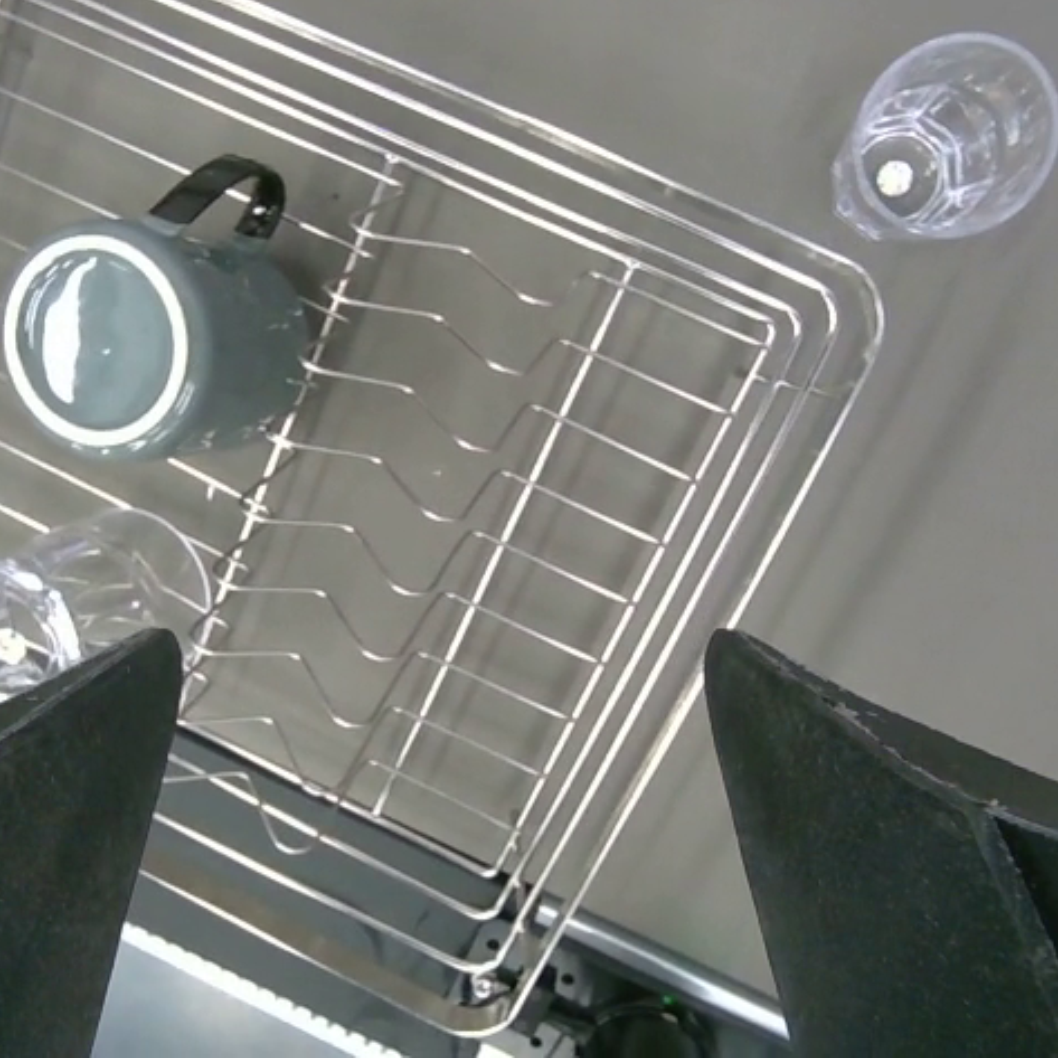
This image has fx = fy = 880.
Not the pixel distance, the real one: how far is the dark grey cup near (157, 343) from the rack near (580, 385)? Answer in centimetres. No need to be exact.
approx. 18cm

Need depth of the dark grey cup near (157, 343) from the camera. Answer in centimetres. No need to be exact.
approx. 29cm

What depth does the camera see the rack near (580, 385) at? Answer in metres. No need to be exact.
approx. 0.39m

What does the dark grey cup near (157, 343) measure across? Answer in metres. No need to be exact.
approx. 0.11m

